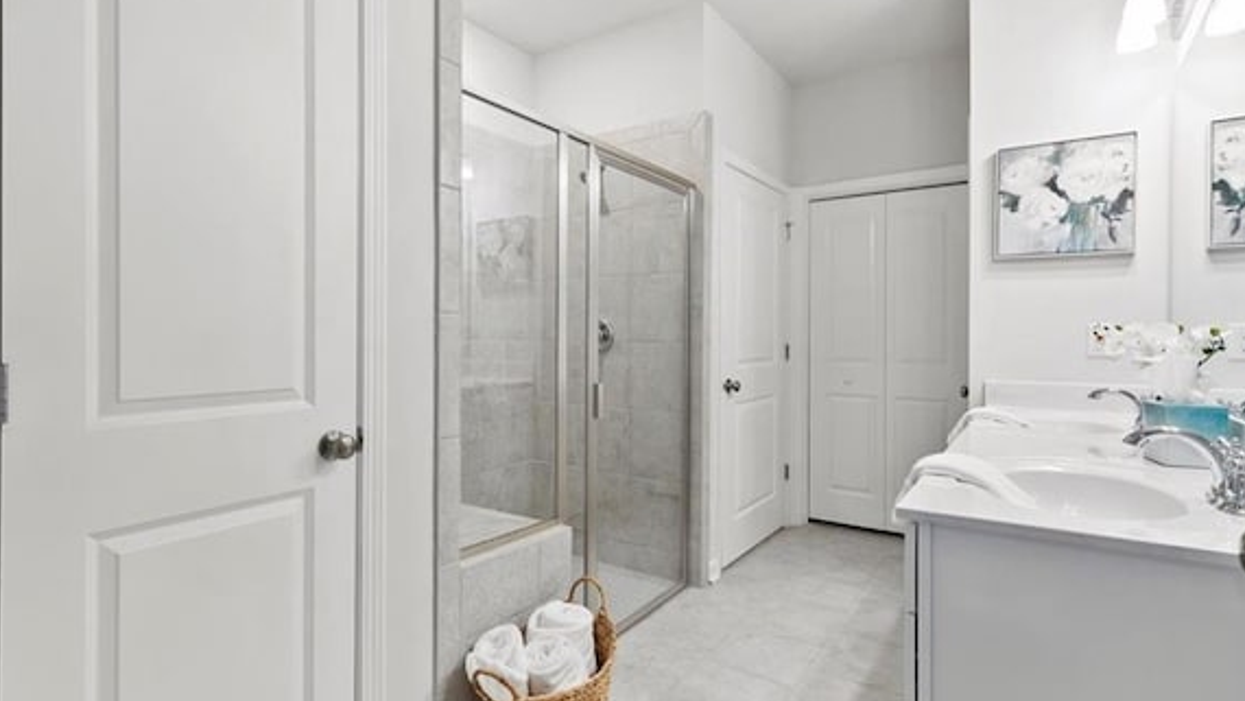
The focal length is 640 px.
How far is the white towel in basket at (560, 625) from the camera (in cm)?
181.7
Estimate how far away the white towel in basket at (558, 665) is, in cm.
166.3
